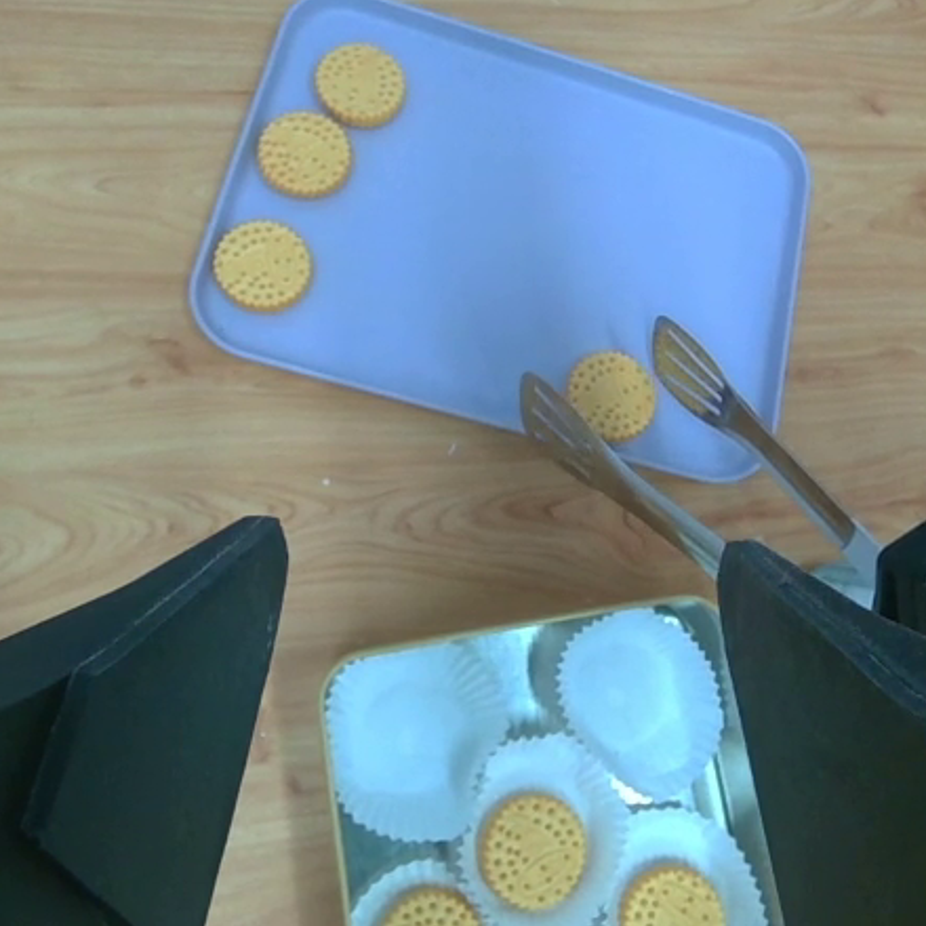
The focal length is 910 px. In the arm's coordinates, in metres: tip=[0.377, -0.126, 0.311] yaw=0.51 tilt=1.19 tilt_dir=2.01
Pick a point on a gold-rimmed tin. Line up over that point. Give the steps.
Gold-rimmed tin: at (331, 765)
Going straight down, the gripper lands at: (395, 658)
Offset right in the image ≈ -0.025 m
Offset up in the image ≈ -0.045 m
Image right, in the arm's axes = (cos(yaw), sin(yaw)) = (cos(0.51), sin(0.51)) = (0.873, 0.488)
Image up, in the arm's axes = (-sin(yaw), cos(yaw)) = (-0.488, 0.873)
Move = offset right × image right + offset up × image up = -0.025 × (0.873, 0.488) + (-0.045) × (-0.488, 0.873) = (0.000, -0.051) m
New position = tip + move = (0.377, -0.126) + (0.000, -0.051) = (0.377, -0.177) m
Length of the move = √(0.000² + (-0.051)²) = 0.051 m
Lined up already (within 0.02 m)? 0.051 ≥ 0.02, so no
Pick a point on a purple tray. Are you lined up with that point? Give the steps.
Purple tray: at (541, 192)
Going straight down, the gripper lands at: (395, 658)
Offset right in the image ≈ 0.068 m
Offset up in the image ≈ 0.252 m
Image right, in the arm's axes = (cos(yaw), sin(yaw)) = (cos(0.51), sin(0.51)) = (0.873, 0.488)
Image up, in the arm's axes = (-sin(yaw), cos(yaw)) = (-0.488, 0.873)
Move = offset right × image right + offset up × image up = 0.068 × (0.873, 0.488) + 0.252 × (-0.488, 0.873) = (-0.064, 0.253) m
New position = tip + move = (0.377, -0.126) + (-0.064, 0.253) = (0.313, 0.127) m
Length of the move = √((-0.064)² + 0.253²) = 0.261 m
Lined up (within 0.02 m)? 0.261 ≥ 0.02, so no
